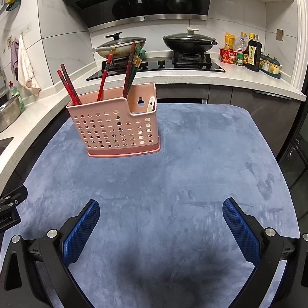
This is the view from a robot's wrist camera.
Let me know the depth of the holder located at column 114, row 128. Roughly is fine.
About 30 cm
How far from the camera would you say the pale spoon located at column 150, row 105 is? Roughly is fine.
About 32 cm
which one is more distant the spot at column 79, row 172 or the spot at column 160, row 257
The spot at column 79, row 172
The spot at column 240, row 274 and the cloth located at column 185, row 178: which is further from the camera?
The cloth located at column 185, row 178
